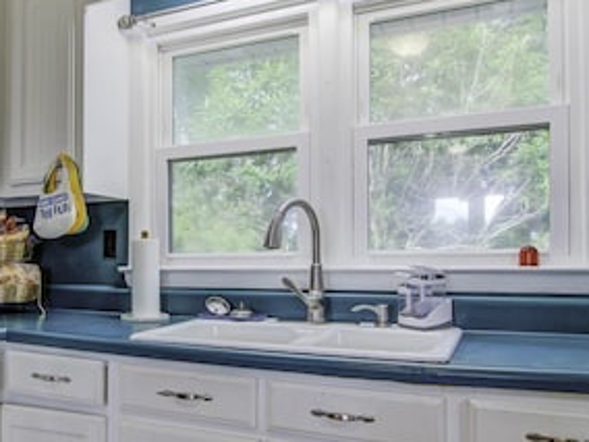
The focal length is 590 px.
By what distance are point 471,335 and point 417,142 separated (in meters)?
0.66

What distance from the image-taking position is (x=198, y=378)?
4.83ft

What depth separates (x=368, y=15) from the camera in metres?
2.19

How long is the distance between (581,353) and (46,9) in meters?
2.03

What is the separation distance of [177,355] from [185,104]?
1242 mm

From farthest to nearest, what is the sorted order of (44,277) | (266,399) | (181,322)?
(44,277)
(181,322)
(266,399)

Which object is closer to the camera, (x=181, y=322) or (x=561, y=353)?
(x=561, y=353)

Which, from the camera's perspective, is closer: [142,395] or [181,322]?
[142,395]

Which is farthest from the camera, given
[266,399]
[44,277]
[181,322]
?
[44,277]

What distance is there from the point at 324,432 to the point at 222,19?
1.60 meters

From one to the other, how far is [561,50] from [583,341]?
87cm

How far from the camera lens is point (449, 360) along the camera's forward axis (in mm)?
1383

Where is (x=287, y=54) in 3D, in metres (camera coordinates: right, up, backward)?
(-0.05, 0.61, -2.29)

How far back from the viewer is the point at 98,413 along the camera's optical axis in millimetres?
1545

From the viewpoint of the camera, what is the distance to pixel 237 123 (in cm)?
232

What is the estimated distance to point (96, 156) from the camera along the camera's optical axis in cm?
214

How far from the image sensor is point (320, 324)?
1.95 m

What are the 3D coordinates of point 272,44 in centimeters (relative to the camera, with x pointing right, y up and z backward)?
(-10, 66, -231)

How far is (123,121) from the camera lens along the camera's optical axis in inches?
91.0

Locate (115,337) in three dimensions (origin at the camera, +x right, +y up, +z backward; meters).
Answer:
(-0.50, -0.33, -1.58)

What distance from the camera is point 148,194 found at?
2350 mm

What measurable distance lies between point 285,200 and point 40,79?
1.04 metres

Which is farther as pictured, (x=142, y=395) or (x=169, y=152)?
(x=169, y=152)
